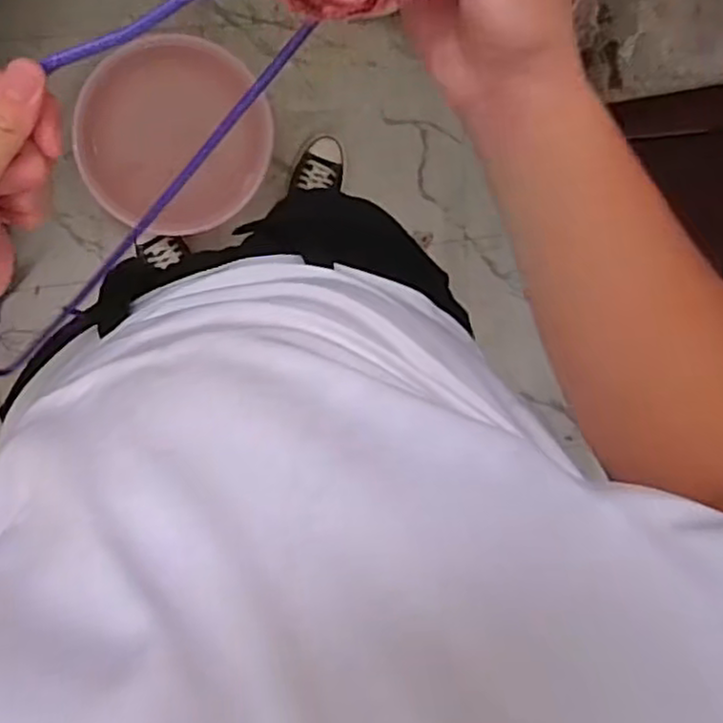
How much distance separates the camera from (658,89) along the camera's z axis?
129.3 cm

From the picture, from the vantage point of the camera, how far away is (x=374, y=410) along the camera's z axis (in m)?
0.300

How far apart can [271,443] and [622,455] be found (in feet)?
0.681

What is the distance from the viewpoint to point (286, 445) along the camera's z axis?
288mm

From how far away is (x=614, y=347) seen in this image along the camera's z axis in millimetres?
383

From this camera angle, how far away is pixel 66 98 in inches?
47.53

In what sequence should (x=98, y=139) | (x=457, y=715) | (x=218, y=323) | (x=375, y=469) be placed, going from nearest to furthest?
(x=457, y=715)
(x=375, y=469)
(x=218, y=323)
(x=98, y=139)

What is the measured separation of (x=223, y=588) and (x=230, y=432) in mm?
70

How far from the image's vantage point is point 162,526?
0.889ft

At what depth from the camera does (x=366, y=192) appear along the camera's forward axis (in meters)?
1.409

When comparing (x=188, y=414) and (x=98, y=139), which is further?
(x=98, y=139)

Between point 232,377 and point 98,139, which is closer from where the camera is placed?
point 232,377

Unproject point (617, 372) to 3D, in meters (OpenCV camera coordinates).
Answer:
(0.123, 0.000, 0.388)

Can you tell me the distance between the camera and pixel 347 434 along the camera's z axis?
28.9cm

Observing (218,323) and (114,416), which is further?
(218,323)

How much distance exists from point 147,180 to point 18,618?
1146 mm

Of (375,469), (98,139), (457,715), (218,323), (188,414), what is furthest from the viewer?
(98,139)

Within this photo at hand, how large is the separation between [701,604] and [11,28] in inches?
52.90

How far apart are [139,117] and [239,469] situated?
112.1 cm

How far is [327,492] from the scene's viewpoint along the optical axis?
268 mm

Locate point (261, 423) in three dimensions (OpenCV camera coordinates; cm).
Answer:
(-4.4, 2.3, 29.9)

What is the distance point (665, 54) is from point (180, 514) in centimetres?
128.0

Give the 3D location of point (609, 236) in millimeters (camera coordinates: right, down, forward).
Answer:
(118, -66, 367)
